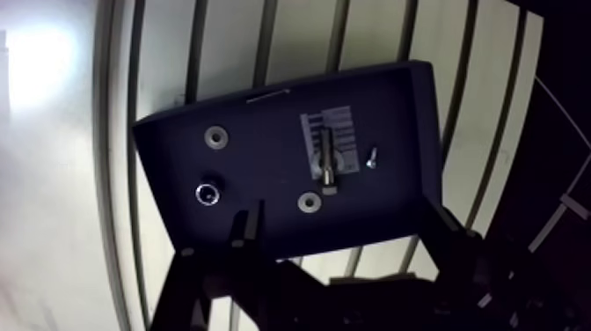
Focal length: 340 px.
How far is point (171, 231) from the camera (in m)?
0.252
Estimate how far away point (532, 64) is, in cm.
21.6
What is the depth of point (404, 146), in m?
0.242
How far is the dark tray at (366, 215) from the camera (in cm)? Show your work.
True size ≈ 12.7 cm
Edge pixels: (279, 84), (311, 252)
Apparent size = √((311 − 279)² + (252 − 84)²) = 171 px
Depth = focal length × true size ÷ apparent size = 340 × 12.7 ÷ 171 = 25.3 cm
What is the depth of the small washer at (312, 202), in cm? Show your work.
True size ≈ 1.8 cm
Edge pixels: (297, 202), (321, 202)
Apparent size = 321 − 297 = 24 px
Depth = focal length × true size ÷ apparent size = 340 × 1.8 ÷ 24 = 25.5 cm
